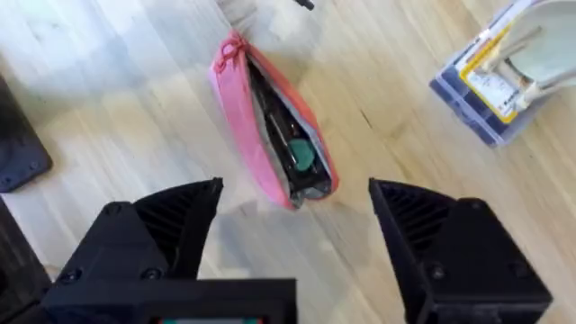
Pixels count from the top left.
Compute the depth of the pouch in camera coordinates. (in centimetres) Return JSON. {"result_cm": 41.0}
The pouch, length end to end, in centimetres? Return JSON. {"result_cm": 20.8}
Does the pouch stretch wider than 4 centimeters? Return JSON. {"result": true}
